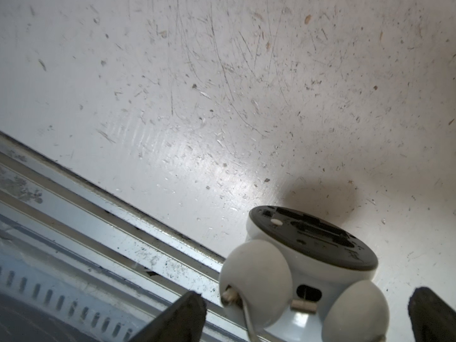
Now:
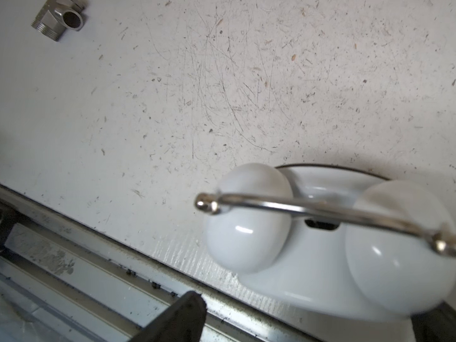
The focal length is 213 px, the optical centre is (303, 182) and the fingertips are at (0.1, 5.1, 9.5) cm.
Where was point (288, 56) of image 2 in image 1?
[301, 14]
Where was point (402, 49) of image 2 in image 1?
[425, 63]
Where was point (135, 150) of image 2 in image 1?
[93, 78]
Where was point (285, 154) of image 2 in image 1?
[277, 143]
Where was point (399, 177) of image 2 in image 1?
[371, 194]
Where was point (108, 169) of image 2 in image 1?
[56, 92]
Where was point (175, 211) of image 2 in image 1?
[154, 169]
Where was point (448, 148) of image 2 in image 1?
[417, 182]
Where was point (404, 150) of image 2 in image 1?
[383, 173]
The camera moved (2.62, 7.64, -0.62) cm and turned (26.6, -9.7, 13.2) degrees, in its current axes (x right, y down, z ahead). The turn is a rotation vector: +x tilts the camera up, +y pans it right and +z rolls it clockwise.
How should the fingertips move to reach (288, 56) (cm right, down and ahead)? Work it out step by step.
Same point in image 1: (301, 14)
Lens distortion: small
Corrected for the turn = (301, 14) rotated by (-26.6, 9.7, -13.2) degrees = (314, 137)
Disparity in y = 137 - 56 = 81 px
Pixels from centre = 137 - 182 = -45 px
Depth = (focal length · move down - pixels from centre · move ahead) / disparity = (213 · 7.64 - (-45) · (-0.62)) / 81 = (1627.32 - 27.9) / 81 = 1599.42 / 81 = 19.7 cm
Right of the camera ≈ -1.4 cm
Down from the camera ≈ -10.8 cm
Offset = (right, down, depth) - fingertips = (-1.4, -10.8, 19.7) - (0.1, 5.1, 9.5) = (-1.5, -15.9, 10.2) cm
Is that point where the fingertips would close? no
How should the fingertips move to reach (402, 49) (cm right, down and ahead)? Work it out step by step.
Same point in image 1: (425, 63)
Lens distortion: small
Corrected for the turn = (425, 63) rotated by (-26.6, 9.7, -13.2) degrees = (434, 140)
Disparity in y = 140 - 49 = 91 px
Pixels from centre = 140 - 182 = -42 px
Depth = (focal length · move down - pixels from centre · move ahead) / disparity = (213 · 7.64 - (-42) · (-0.62)) / 91 = (1627.32 - 26.04) / 91 = 1601.28 / 91 = 17.6 cm
Right of the camera ≈ 8.2 cm
Down from the camera ≈ -10.2 cm
Offset = (right, down, depth) - fingertips = (8.2, -10.2, 17.6) - (0.1, 5.1, 9.5) = (8.1, -15.3, 8.1) cm
Is that point where the fingertips would close? no
